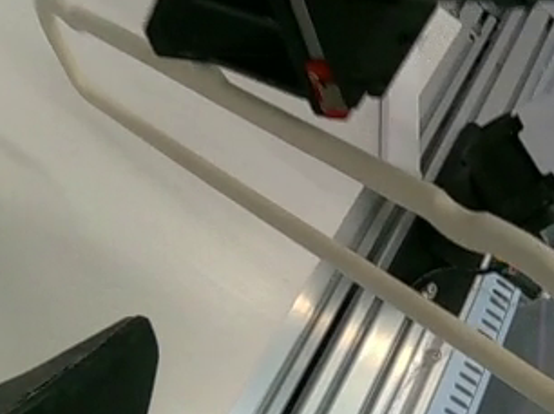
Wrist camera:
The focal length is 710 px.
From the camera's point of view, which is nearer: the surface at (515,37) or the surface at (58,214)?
The surface at (58,214)
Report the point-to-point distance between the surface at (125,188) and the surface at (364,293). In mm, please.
199mm
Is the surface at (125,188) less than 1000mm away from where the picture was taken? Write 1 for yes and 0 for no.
1
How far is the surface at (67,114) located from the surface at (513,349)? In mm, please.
405mm
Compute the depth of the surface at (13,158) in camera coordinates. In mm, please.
520mm
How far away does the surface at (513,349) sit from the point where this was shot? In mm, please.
585mm
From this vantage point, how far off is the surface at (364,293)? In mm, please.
560mm
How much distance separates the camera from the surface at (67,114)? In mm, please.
547mm
